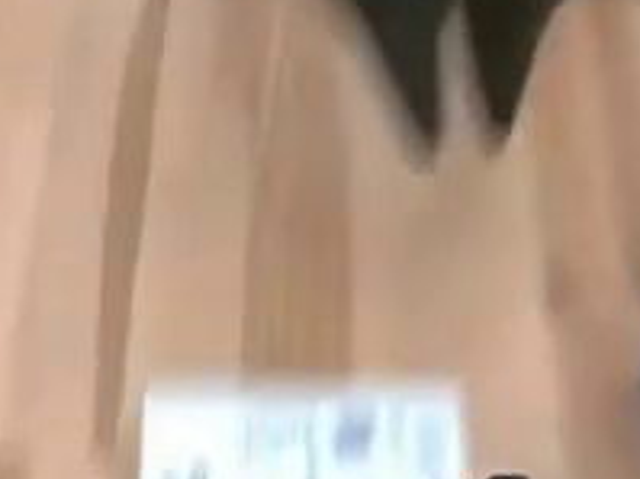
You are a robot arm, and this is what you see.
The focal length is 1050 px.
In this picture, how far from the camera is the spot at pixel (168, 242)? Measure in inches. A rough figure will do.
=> 18 in
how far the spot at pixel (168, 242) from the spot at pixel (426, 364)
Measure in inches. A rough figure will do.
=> 5 in
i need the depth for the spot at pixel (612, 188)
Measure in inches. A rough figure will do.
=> 20 in
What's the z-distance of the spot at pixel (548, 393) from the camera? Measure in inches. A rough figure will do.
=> 17 in
